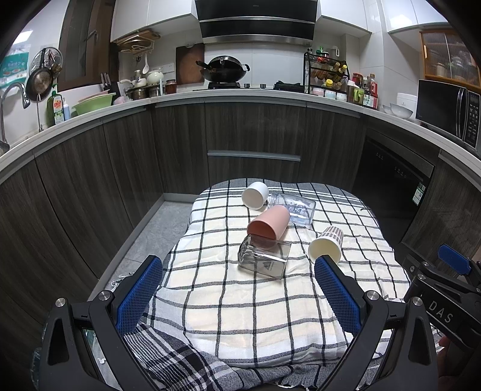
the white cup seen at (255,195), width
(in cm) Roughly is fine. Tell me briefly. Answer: Around 7 centimeters across.
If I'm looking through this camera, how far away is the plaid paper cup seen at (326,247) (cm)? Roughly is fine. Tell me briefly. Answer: The camera is 34 centimeters from the plaid paper cup seen at (326,247).
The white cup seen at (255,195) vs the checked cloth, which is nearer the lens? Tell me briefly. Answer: The checked cloth is closest.
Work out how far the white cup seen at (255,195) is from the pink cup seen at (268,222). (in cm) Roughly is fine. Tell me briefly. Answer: Best guess: 15 centimeters.
